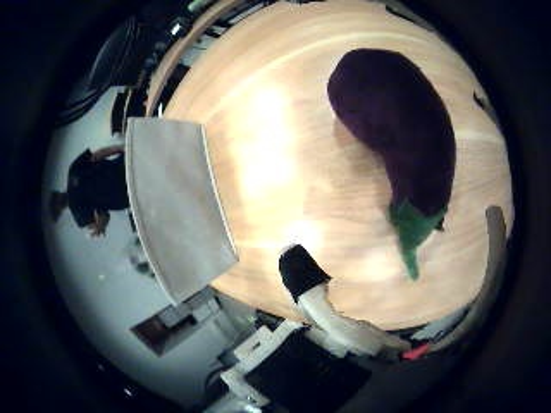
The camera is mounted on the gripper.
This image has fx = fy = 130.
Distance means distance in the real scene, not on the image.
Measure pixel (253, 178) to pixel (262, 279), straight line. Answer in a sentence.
My estimate is 0.205 m.
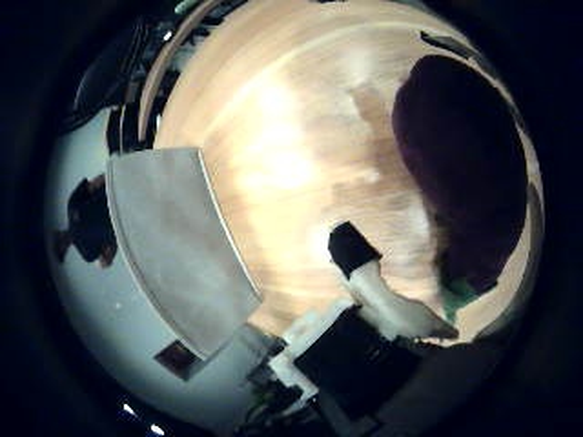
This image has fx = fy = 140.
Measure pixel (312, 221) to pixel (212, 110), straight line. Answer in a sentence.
My estimate is 0.216 m.
